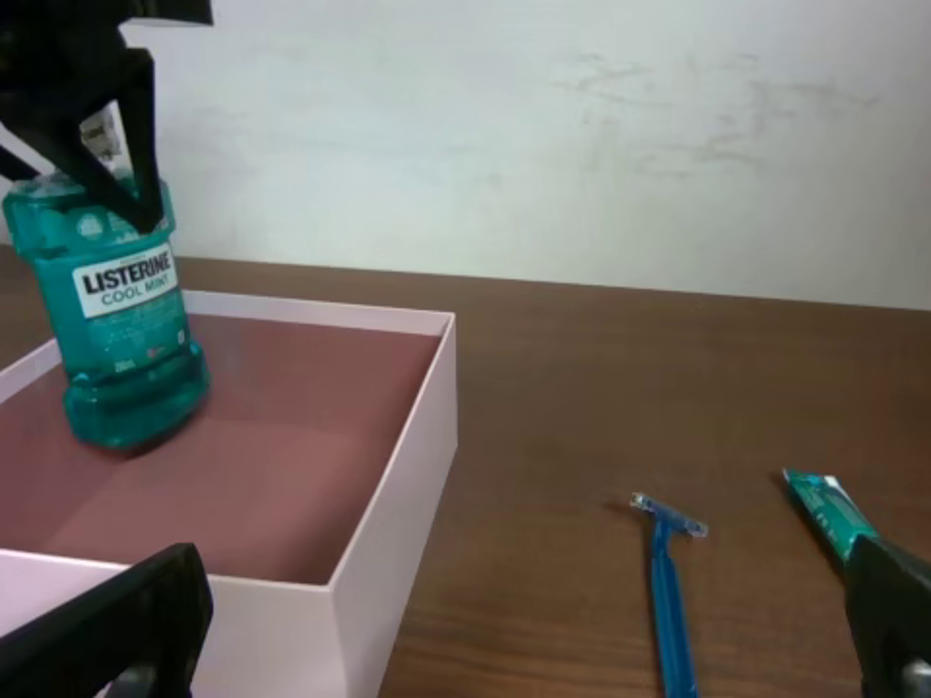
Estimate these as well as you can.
> Is the gripper's left side, from the camera's view, the side facing the teal Listerine mouthwash bottle near (103, 268)?
A. no B. yes
B. yes
> Say the teal Listerine mouthwash bottle near (103, 268) is blown leftward. Does it drift toward the middle or the edge of the image?
A. the edge B. the middle
A. the edge
